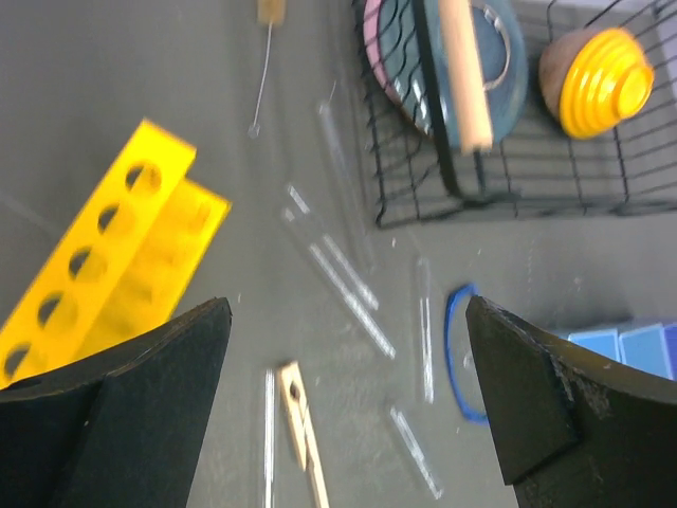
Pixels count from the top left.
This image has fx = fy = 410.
I'd like the distance from the camera to pixel x=199, y=363. I need it in centimetres. Reply in plain English.
Answer: Depth: 12 centimeters.
I'd like the distance from the camera to pixel x=85, y=48. I need it in centimetres. Reply in plain English.
Answer: Depth: 34 centimeters.
I'd like the distance from the camera to pixel x=141, y=160. I need it in centimetres. Reply in plain English.
Answer: Depth: 27 centimeters.
I'd like the distance from the camera to pixel x=431, y=301. I need it in centimetres. Reply in plain English.
Answer: Depth: 44 centimeters.
I'd like the distance from the camera to pixel x=292, y=293. I need it in centimetres. Reply in plain English.
Answer: Depth: 39 centimeters.
